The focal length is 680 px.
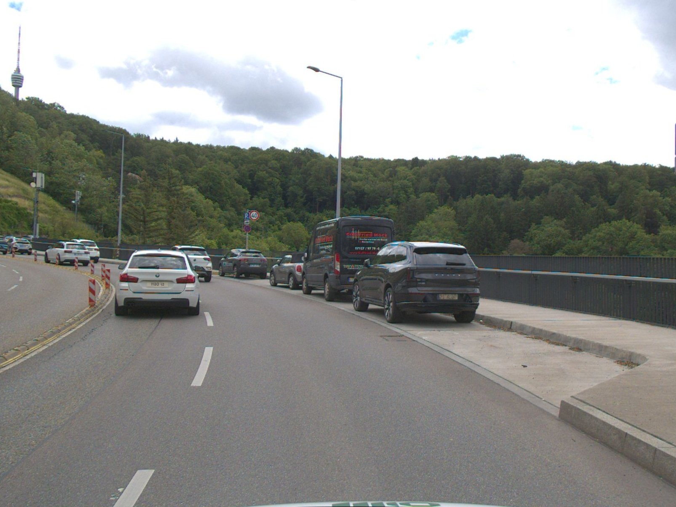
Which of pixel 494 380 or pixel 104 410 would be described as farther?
pixel 494 380

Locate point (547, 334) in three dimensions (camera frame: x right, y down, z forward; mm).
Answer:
(3858, 1428, 12505)

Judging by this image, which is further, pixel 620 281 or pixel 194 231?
pixel 194 231

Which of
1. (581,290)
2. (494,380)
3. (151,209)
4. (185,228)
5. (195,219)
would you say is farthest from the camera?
(151,209)

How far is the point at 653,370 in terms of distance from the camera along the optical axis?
8.07 m

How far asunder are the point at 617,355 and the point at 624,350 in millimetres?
166

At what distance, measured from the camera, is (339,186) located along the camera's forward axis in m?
35.8

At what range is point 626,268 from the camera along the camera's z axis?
14707 millimetres

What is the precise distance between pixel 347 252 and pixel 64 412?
1426 centimetres

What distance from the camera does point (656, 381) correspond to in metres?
7.39

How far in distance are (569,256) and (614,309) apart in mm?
2231

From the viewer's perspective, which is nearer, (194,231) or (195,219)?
(194,231)

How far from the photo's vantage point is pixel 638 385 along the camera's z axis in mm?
7087

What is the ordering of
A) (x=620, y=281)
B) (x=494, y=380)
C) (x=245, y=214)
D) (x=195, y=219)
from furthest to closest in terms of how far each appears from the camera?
(x=195, y=219) > (x=245, y=214) > (x=620, y=281) > (x=494, y=380)

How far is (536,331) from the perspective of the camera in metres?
13.0

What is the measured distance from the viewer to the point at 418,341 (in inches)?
472

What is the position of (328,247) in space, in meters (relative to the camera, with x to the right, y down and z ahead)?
(-0.31, -0.18, 21.63)

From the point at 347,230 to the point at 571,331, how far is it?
9541 mm

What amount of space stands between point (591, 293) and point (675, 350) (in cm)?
645

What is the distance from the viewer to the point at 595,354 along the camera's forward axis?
34.7 feet

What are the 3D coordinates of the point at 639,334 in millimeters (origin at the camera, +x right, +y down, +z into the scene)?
(5217, 1331, 11715)

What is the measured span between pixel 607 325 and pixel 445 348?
3.93 m

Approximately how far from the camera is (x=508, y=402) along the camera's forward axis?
7.05m
